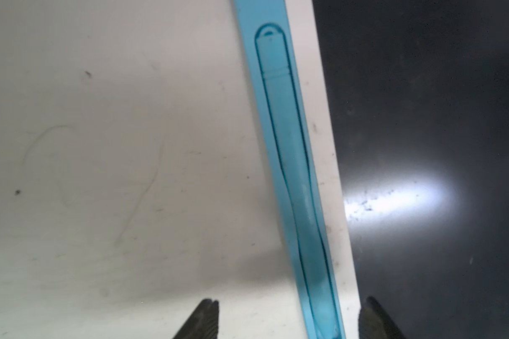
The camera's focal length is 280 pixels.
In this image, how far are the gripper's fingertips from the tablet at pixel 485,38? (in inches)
approx 4.5 in
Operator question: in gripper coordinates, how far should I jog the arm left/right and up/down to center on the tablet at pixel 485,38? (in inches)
right 2.8 in; up 3.0 in
